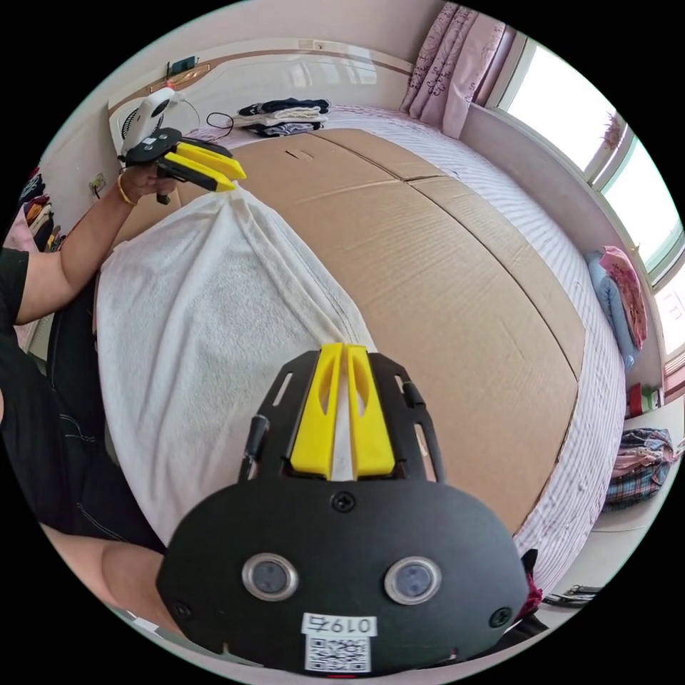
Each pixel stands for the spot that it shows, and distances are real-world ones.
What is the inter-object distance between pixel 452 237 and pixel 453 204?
0.172 m

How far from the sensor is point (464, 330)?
26.2 centimetres

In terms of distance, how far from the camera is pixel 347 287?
25.6 centimetres

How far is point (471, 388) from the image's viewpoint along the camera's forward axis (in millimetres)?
233

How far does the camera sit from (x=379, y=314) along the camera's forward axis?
25.0cm

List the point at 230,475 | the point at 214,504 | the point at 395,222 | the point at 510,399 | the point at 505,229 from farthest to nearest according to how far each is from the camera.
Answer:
the point at 505,229 > the point at 395,222 > the point at 510,399 > the point at 230,475 > the point at 214,504

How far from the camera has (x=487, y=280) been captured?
0.311 m

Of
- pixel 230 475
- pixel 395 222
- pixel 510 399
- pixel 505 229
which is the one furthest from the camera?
pixel 505 229

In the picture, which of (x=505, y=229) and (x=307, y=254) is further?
(x=505, y=229)

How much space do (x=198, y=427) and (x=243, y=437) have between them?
0.056 meters

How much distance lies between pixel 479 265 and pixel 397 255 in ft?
0.606

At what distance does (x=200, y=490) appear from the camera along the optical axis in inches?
5.75

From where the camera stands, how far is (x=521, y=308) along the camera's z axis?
0.999ft

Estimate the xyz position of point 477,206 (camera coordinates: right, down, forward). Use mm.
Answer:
(390, -407, 418)

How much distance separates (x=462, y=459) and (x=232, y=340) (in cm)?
31.0

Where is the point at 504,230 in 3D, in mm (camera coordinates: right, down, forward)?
(453, -327, 398)

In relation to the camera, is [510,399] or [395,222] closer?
[510,399]

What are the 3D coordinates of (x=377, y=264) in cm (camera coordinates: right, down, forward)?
(4.9, -12.2, 27.9)

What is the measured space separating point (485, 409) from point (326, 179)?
1.749 ft

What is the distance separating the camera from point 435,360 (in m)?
0.240

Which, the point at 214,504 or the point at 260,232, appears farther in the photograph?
the point at 260,232

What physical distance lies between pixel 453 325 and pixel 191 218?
486 millimetres

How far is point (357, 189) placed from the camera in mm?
353
